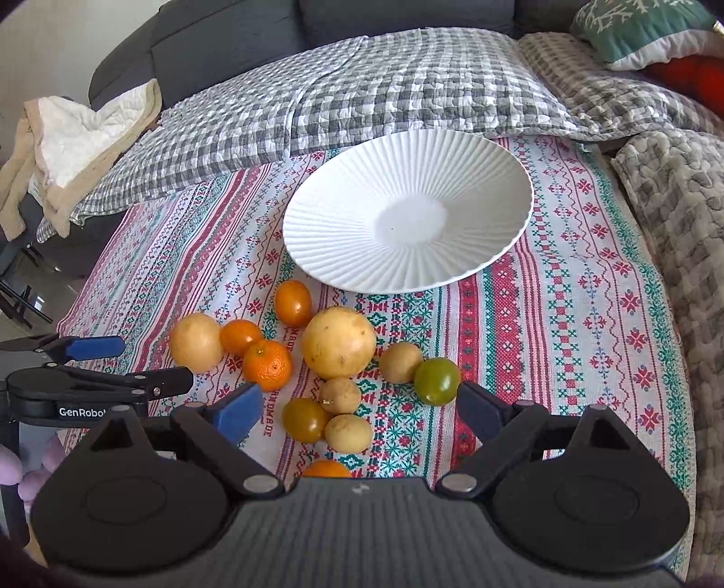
**Compare the surface at x=259, y=315 with the surface at x=282, y=379: which one is closer to the camera?**
surface at x=282, y=379

**depth check: the surface at x=111, y=339 beyond the surface at x=437, y=110? Yes or no?**
no

**Could you estimate how far the surface at x=554, y=293 is from the camera (mm)?**
210

**I need the actual distance from the surface at x=111, y=339 to the surface at x=259, y=315, not the on-screen one. (in mm)**
136

**How far is the surface at x=554, y=293 from the surface at x=191, y=295 (mm)?**
333

**Tell me the distance from the viewpoint to the surface at x=428, y=188. (in mm)**
302

